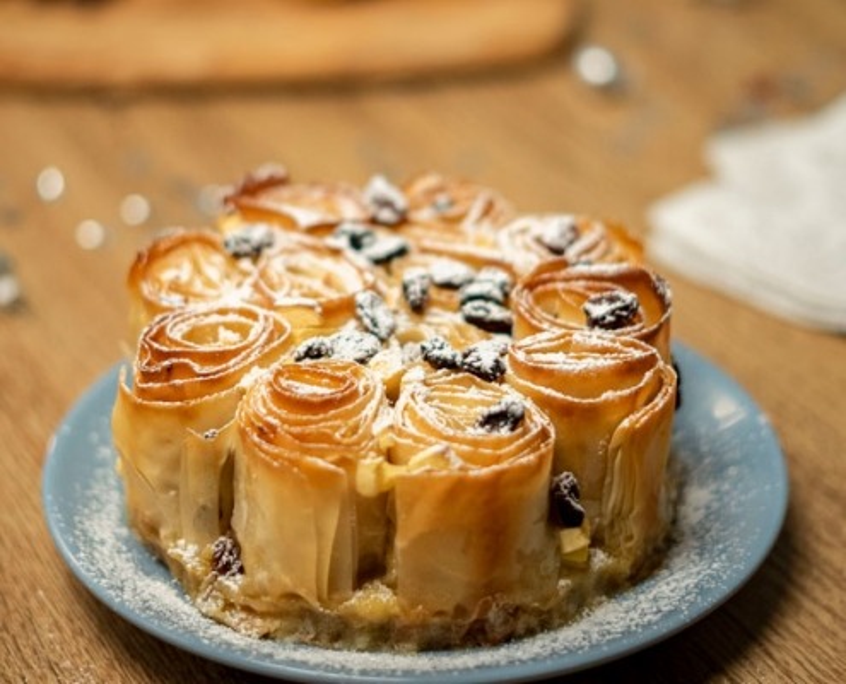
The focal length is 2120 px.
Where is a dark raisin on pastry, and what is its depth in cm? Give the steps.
Location: (564, 501)
Opposite edges: (563, 472), (566, 527)
Apparent size = √((566 − 563)² + (527 − 472)²) = 55 px
Physical size ≈ 1.5 cm
Distance from the camera = focal length × physical size ÷ apparent size = 2120 × 1.5 ÷ 55 = 57.8 cm
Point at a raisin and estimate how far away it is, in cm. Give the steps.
Location: (611, 310)
Opposite edges: (585, 313), (640, 305)
Apparent size = √((640 − 585)² + (313 − 305)²) = 56 px
Physical size ≈ 1.6 cm
Distance from the camera = focal length × physical size ÷ apparent size = 2120 × 1.6 ÷ 56 = 60.6 cm
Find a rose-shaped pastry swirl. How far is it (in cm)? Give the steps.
Location: (188, 416)
Opposite edges: (152, 544), (221, 305)
Apparent size = √((221 − 152)² + (544 − 305)²) = 249 px
Physical size ≈ 6.9 cm
Distance from the camera = focal length × physical size ÷ apparent size = 2120 × 6.9 ÷ 249 = 58.7 cm
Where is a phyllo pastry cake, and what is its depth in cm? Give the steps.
Location: (395, 412)
Opposite edges: (118, 392), (667, 433)
Apparent size = √((667 − 118)² + (433 − 392)²) = 551 px
Physical size ≈ 15.2 cm
Distance from the camera = focal length × physical size ÷ apparent size = 2120 × 15.2 ÷ 551 = 58.5 cm
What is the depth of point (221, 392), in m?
0.586
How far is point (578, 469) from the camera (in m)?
0.581
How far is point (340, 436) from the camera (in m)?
0.560
